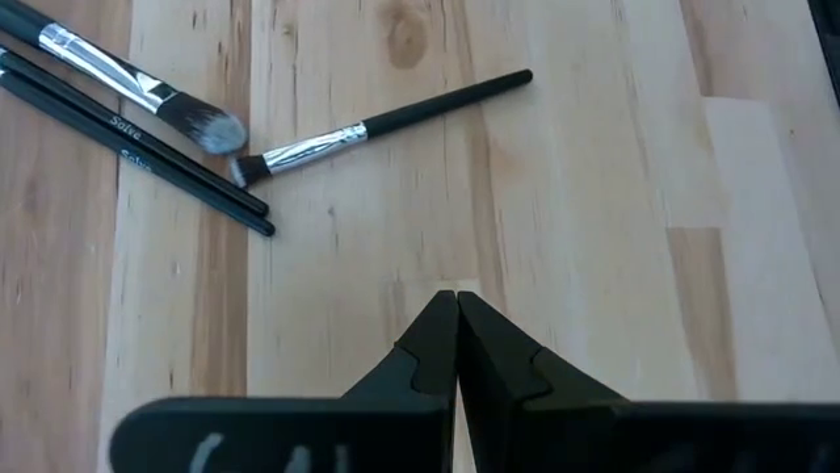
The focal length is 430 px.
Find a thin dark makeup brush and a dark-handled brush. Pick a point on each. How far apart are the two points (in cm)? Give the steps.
Thin dark makeup brush: at (95, 107), depth ≈ 14.8 cm
Dark-handled brush: at (252, 168), depth ≈ 15.7 cm
Offset in the image plane ≈ 5.6 cm
Depth offset = 15.7 − 14.8 = 0.9 cm
Distance = √(offset in the image plane² + depth offset²) = √(5.6² + 0.9²) = 5.7 cm
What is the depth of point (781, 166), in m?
0.221
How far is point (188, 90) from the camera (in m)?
0.163
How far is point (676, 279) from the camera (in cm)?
19.2
